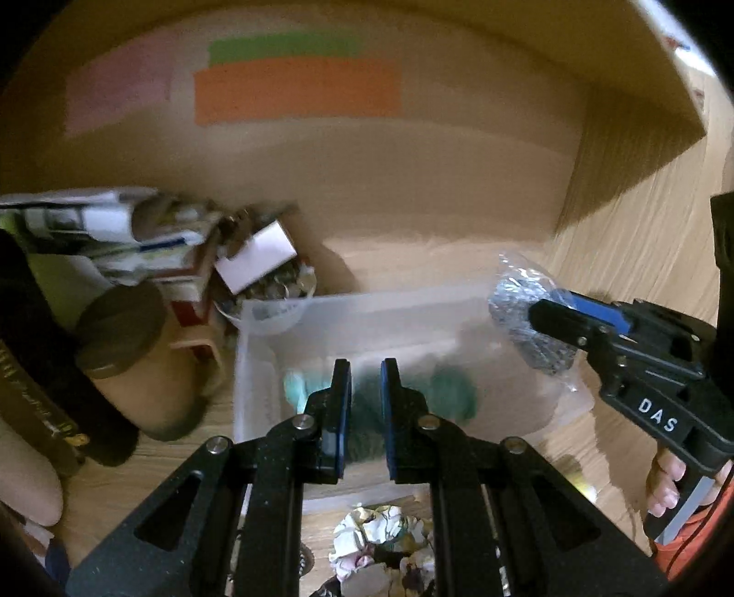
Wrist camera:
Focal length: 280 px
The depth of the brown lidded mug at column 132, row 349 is 126 mm.
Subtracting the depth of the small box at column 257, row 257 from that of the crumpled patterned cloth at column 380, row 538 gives -106 mm.
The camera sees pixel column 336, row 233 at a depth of 325 mm.
